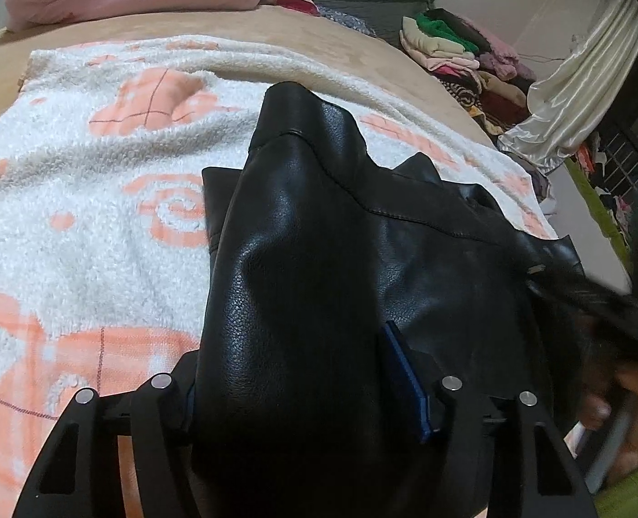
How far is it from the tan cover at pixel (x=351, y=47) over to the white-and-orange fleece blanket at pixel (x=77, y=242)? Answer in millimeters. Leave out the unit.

917

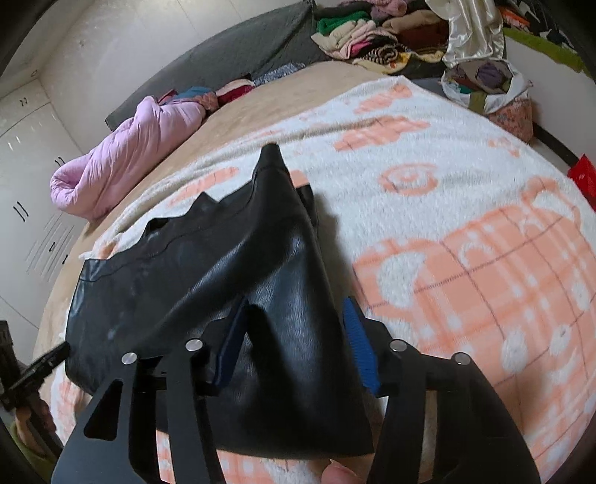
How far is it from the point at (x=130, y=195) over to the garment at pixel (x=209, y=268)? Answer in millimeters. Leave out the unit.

885

